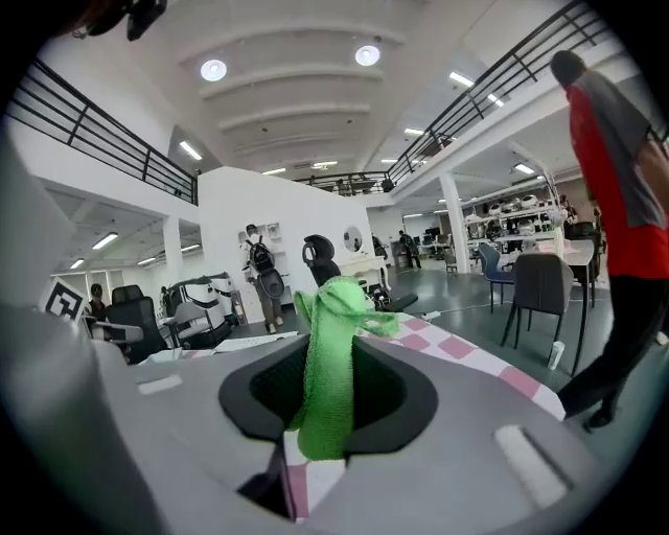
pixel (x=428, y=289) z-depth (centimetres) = 275.4
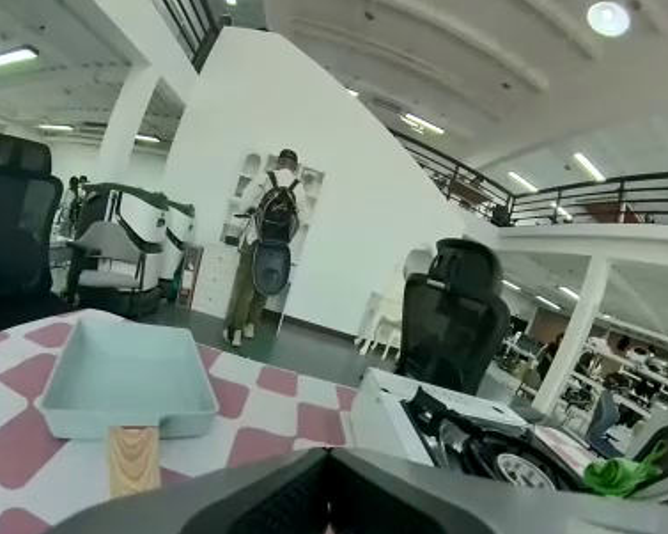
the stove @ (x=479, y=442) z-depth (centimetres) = 20.4
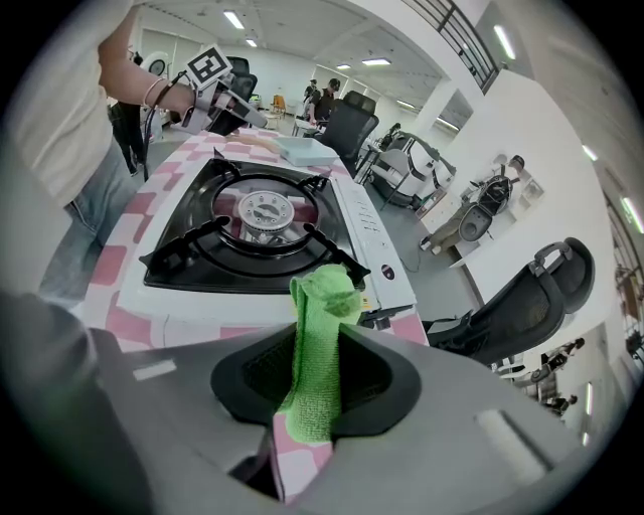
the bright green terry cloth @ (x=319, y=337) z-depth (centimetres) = 8.7
